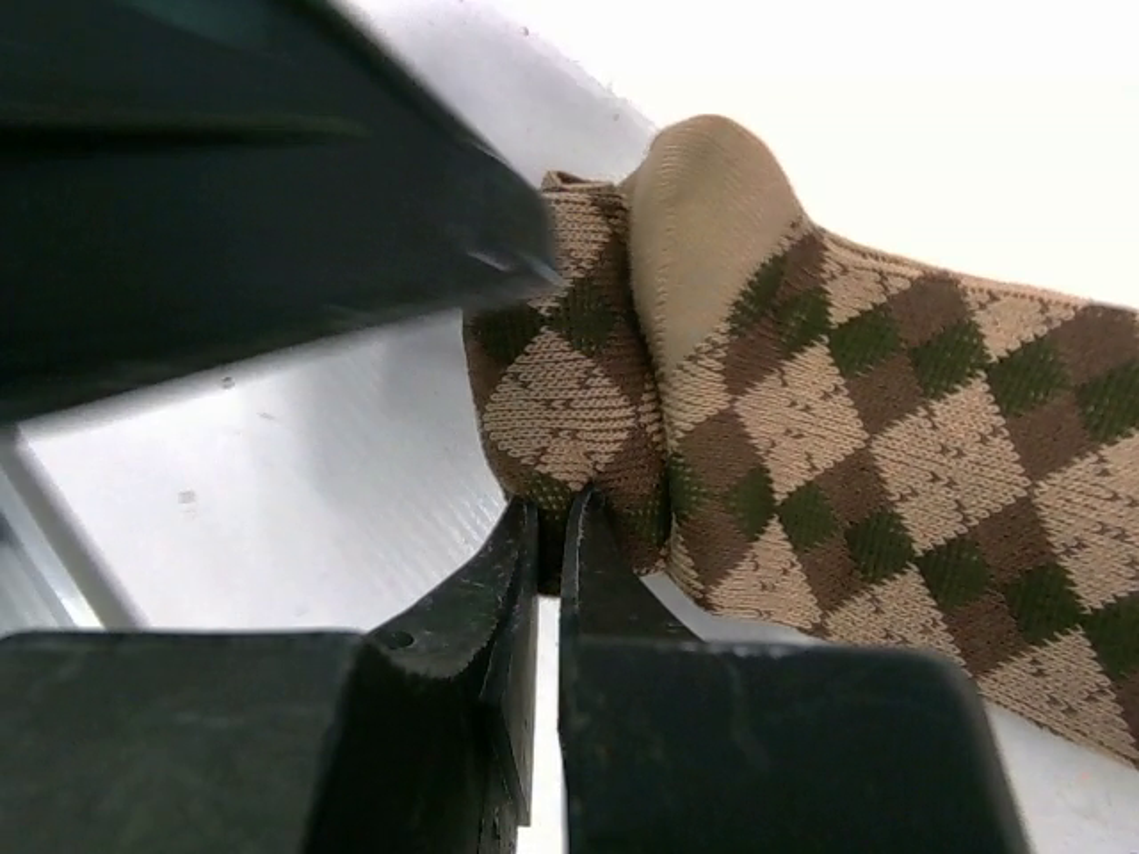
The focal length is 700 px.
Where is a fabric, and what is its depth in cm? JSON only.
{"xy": [896, 458], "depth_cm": 13.4}
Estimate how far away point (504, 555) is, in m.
0.104
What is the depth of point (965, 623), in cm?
13.0
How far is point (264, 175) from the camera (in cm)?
7.6
